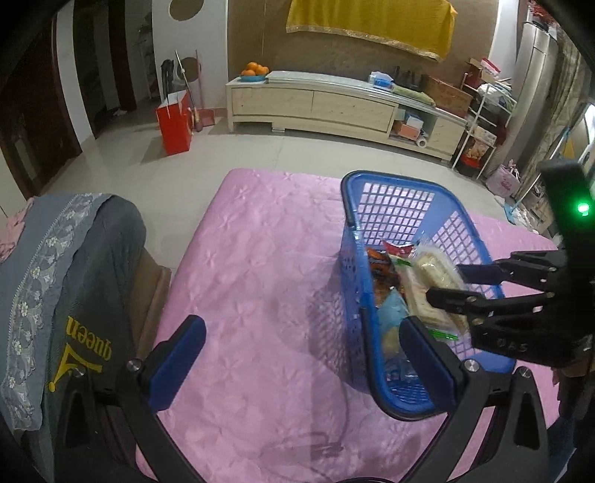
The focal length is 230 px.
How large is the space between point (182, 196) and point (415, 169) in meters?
1.457

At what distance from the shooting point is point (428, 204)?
29.1 cm

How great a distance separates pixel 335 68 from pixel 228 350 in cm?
185.3

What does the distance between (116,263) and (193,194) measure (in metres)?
0.735

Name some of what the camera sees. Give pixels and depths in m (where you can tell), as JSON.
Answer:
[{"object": "red bag", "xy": [175, 123], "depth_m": 1.080}, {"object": "pink tablecloth", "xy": [260, 268], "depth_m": 0.319}, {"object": "long cream cabinet", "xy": [335, 104], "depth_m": 1.248}, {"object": "basket", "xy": [394, 201], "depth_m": 0.291}, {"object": "grey garment", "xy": [74, 282]}]

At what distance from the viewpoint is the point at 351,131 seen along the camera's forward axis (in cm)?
139.8

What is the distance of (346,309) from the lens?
28.3 centimetres

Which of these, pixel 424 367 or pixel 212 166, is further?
pixel 212 166

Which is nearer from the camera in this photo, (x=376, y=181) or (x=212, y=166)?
(x=376, y=181)

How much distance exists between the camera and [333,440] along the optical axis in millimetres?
189

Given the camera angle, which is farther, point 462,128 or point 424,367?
point 462,128

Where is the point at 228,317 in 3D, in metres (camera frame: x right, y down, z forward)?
(-0.093, 0.087, 0.272)

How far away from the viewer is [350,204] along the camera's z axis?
8.92 inches

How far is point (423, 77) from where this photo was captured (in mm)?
1186

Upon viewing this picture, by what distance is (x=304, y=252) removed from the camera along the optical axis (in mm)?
341

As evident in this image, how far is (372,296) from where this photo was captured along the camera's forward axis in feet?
0.555

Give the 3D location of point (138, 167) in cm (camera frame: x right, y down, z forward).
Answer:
(-109.6, -55.5, 117.6)

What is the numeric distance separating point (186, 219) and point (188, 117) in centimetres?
85.3
